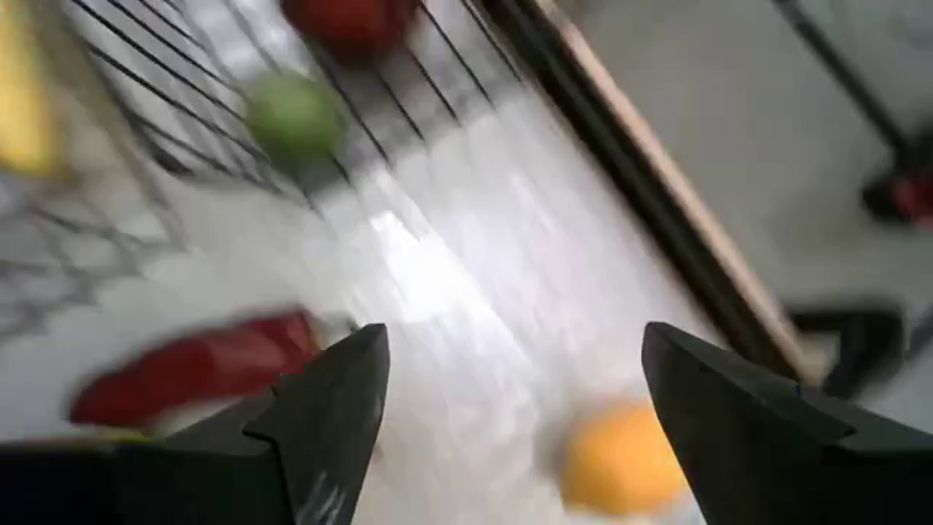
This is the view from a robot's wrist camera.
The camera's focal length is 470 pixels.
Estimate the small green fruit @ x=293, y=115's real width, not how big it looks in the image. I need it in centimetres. My estimate is 4.8 cm.
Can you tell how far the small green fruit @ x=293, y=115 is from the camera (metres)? It's about 0.247 m away.
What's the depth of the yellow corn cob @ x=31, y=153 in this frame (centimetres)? The yellow corn cob @ x=31, y=153 sits about 23.5 cm away.
